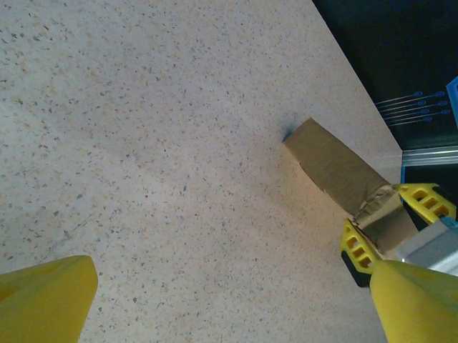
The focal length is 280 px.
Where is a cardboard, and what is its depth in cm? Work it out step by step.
Position in the image: (371, 201)
Edge pixels: (335, 202), (372, 169)
Span in the image = sqrt((372 - 335)**2 + (202 - 169)**2) = 50 px
True span ~ 4.9 cm
Distance = focal length * true span / span in the image = 280 * 4.9 / 50 = 27.4 cm
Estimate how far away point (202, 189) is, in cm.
28.7
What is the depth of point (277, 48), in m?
0.397
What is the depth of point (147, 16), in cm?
25.3
